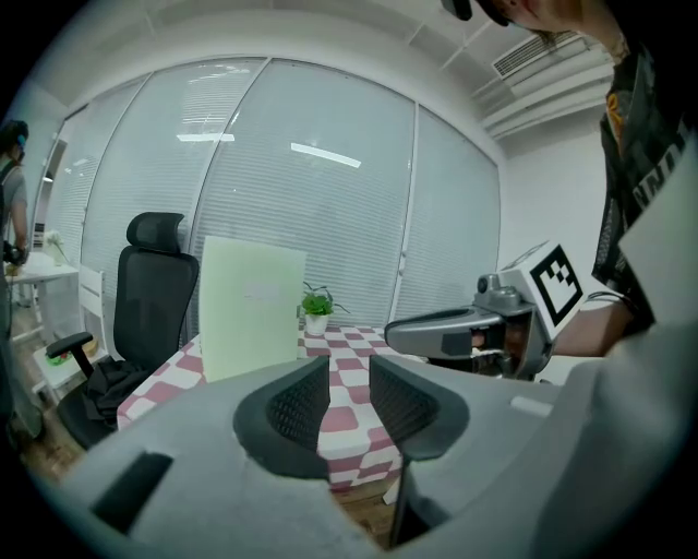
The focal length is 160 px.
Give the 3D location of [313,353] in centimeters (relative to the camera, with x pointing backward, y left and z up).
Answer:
(-52.3, 12.3, -25.9)

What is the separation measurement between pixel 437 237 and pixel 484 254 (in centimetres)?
62.1

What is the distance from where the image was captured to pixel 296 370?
8.7 centimetres

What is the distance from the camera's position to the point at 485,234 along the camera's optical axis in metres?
1.171

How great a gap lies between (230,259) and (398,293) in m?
0.826

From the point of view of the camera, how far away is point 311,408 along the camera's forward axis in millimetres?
86

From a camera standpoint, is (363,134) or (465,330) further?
(363,134)

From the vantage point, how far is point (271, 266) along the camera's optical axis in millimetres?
347

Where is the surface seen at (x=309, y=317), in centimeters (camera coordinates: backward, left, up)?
(-64.6, 16.5, -16.3)

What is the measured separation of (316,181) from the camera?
747mm

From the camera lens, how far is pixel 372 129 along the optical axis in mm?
795

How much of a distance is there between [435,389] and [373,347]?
622mm

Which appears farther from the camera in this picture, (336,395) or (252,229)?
(252,229)

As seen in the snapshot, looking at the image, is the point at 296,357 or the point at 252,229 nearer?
the point at 296,357

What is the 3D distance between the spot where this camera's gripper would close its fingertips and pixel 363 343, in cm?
60.2

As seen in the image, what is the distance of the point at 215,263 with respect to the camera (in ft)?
0.855

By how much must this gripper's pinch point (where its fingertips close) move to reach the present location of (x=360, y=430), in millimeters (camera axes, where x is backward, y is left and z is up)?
(-143, -13, -248)

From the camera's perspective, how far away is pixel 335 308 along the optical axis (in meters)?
0.836

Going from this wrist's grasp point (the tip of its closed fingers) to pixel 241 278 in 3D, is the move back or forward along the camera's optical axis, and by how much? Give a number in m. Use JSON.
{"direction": "forward", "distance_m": 0.192}

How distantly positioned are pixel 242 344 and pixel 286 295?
0.154 m

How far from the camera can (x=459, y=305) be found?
1.115 m

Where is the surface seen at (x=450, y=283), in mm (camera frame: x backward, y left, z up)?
(-1058, -716, -44)

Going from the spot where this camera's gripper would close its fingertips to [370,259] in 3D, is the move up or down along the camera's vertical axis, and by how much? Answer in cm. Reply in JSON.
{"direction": "up", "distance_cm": 14.8}

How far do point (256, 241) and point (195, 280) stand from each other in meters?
0.313

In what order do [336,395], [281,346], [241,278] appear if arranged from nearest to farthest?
[241,278] → [336,395] → [281,346]

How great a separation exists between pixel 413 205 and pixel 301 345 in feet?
3.110

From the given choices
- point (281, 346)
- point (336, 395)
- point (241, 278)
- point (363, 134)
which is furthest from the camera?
point (363, 134)
